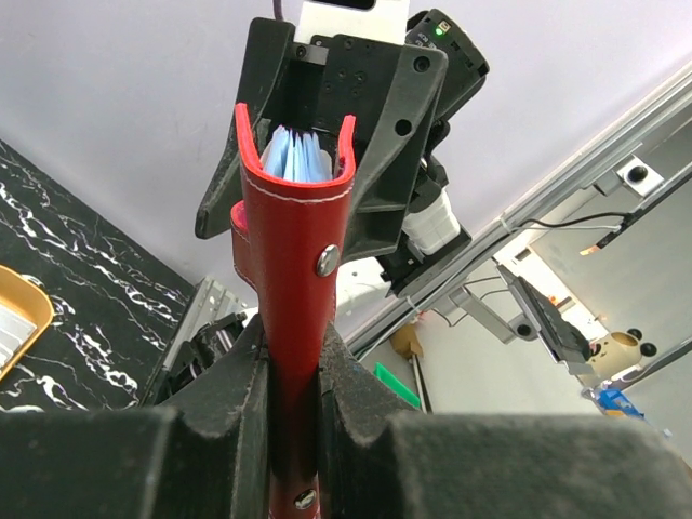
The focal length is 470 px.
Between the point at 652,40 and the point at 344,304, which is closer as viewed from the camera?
the point at 344,304

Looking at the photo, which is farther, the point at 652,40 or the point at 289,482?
the point at 652,40

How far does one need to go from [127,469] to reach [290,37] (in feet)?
0.796

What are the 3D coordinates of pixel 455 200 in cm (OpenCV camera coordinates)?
(18.5, -10.0, 82.1)

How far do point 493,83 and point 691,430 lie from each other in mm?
2537

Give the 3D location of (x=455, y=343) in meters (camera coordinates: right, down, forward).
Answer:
(0.715, 0.554, 3.158)

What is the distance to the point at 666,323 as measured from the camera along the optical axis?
279.8 cm

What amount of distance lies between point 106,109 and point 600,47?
746mm

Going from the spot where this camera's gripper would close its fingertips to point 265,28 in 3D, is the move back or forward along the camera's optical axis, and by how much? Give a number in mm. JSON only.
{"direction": "forward", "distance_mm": 90}

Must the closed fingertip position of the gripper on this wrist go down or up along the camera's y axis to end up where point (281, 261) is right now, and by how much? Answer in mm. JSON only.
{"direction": "up", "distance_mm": 19}

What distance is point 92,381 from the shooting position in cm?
52.4

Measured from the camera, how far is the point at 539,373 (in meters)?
2.726

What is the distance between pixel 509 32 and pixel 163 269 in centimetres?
64.9

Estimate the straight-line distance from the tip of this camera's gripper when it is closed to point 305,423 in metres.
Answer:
0.041

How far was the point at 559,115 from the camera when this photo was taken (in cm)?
75.6

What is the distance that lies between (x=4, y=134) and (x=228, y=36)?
0.392 m

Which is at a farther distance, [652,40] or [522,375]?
[522,375]

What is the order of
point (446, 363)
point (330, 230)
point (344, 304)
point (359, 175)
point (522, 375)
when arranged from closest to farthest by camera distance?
point (330, 230) < point (359, 175) < point (344, 304) < point (522, 375) < point (446, 363)

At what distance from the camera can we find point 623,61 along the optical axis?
0.724m

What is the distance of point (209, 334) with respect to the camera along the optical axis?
55.0 centimetres

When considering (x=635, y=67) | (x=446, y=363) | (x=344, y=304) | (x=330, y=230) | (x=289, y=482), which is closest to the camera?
(x=330, y=230)

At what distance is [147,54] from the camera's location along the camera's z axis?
669 millimetres

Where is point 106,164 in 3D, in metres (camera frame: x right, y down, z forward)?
(-0.397, -0.157, 0.740)

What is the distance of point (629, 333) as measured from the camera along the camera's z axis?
9.317 feet

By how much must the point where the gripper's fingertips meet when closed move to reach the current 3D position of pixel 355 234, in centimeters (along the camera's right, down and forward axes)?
(2.1, -3.1, 7.6)

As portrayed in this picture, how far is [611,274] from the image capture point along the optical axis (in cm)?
314.6

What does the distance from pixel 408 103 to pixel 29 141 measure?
2.416 feet
